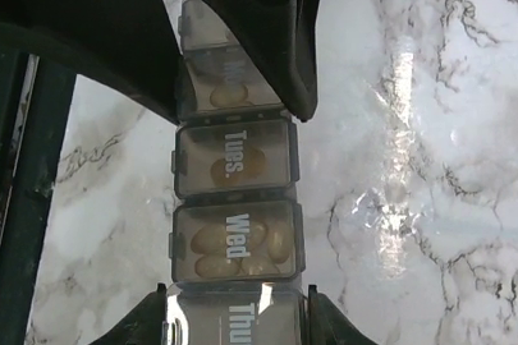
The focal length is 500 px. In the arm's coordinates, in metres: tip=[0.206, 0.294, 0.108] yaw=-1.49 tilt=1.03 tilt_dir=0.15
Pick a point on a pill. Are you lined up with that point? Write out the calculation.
Pill: at (212, 266)
Going straight down, the gripper lands at: (240, 306)
Gap right in the picture ≈ -0.008 m
Gap up in the picture ≈ 0.012 m
Picture right, in the arm's axes = (cos(yaw), sin(yaw)) = (cos(-1.49), sin(-1.49)) = (0.081, -0.997)
Picture up, in the arm's axes = (-sin(yaw), cos(yaw)) = (0.997, 0.081)
Move = gap right × picture right + gap up × picture up = -0.008 × (0.081, -0.997) + 0.012 × (0.997, 0.081) = (0.011, 0.009) m
Target = tip + move = (0.206, 0.294) + (0.011, 0.009) = (0.217, 0.303) m
Length of the move = √(0.011² + 0.009²) = 0.014 m
Lined up (within 0.02 m)? 0.014 < 0.02, so yes
